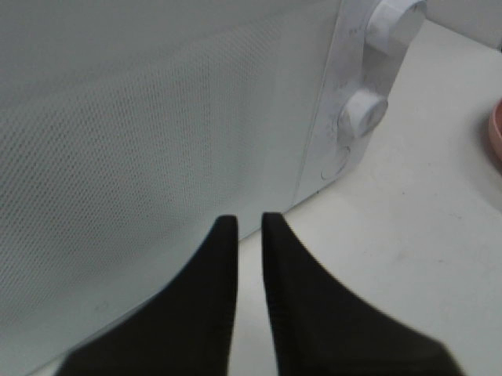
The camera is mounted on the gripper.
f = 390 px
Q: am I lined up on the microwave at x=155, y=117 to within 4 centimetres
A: no
